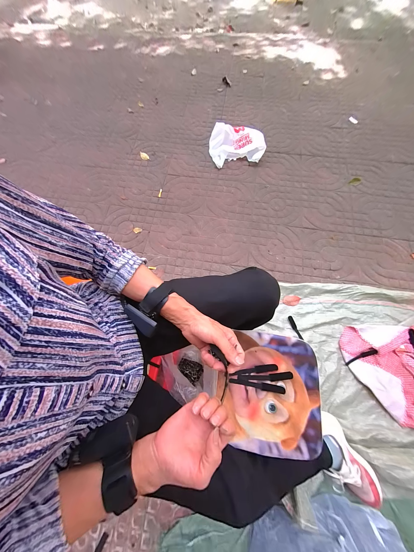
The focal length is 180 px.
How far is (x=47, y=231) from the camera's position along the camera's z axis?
0.208m

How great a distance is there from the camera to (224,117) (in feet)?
3.858

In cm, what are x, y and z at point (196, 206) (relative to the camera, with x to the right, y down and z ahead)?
(-5.7, -36.7, 95.3)

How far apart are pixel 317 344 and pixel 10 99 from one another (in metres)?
2.414

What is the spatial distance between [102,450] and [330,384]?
75.5 centimetres

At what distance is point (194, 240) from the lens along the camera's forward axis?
34.86 inches

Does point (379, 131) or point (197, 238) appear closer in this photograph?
point (197, 238)

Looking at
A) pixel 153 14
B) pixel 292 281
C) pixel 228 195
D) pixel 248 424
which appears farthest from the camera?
pixel 153 14

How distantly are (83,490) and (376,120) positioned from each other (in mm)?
1923

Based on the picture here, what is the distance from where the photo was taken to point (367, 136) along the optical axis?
3.589 ft

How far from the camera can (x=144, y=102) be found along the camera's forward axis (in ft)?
3.951

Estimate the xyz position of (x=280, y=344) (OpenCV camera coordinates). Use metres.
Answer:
(0.195, 0.182, 0.480)

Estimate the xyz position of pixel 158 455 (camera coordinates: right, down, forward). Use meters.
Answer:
(-0.065, 0.238, 0.240)

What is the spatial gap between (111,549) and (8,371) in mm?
871

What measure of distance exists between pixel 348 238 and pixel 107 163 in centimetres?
137.7

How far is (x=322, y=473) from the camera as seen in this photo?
53.5 cm

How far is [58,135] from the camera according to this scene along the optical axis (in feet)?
3.859

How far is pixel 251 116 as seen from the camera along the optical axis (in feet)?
3.833

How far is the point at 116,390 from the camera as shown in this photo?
0.268 meters

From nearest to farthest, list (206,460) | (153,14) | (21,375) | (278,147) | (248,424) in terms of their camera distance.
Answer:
1. (21,375)
2. (206,460)
3. (248,424)
4. (278,147)
5. (153,14)

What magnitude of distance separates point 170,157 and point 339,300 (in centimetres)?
114.9

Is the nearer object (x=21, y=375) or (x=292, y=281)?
(x=21, y=375)

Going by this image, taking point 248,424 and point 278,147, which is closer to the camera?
point 248,424
